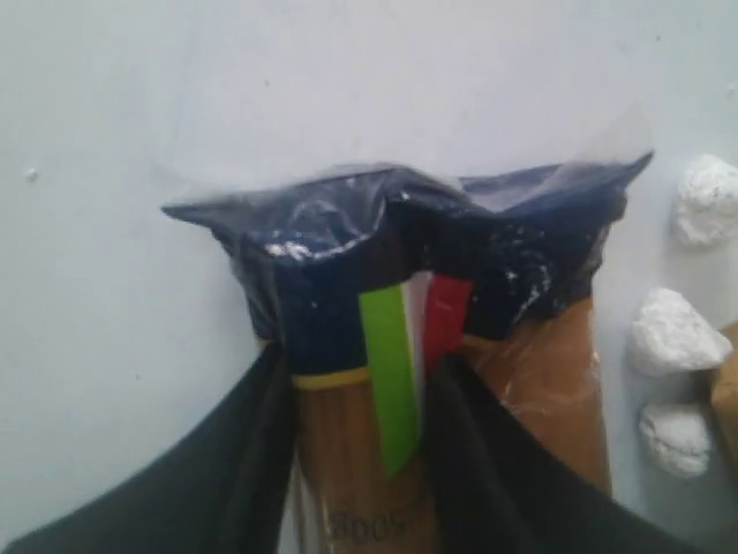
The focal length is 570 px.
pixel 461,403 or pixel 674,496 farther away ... pixel 674,496
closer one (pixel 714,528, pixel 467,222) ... pixel 467,222
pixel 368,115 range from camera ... 0.126 meters
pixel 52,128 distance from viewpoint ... 0.120 meters
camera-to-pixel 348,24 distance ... 0.122 meters
